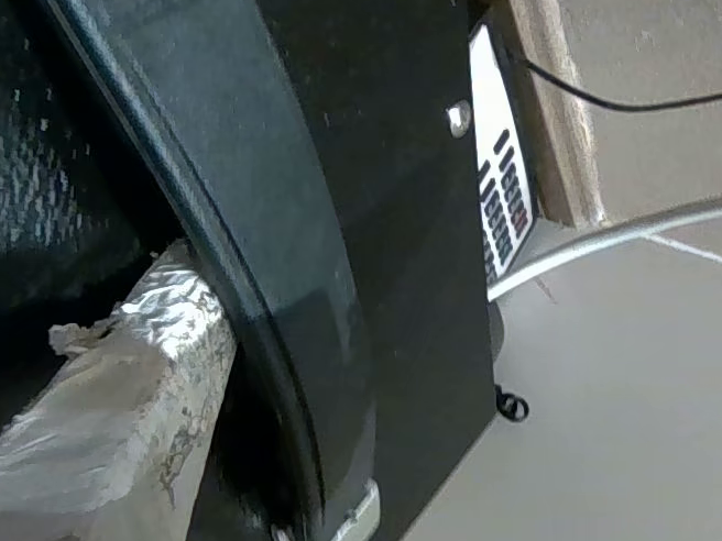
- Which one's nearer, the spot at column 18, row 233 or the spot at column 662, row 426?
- the spot at column 18, row 233
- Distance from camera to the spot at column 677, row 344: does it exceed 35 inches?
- no
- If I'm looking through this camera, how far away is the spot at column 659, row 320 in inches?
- 16.7 inches
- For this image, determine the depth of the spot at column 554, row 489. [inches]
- 16.2 inches
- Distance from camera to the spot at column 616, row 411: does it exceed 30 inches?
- no
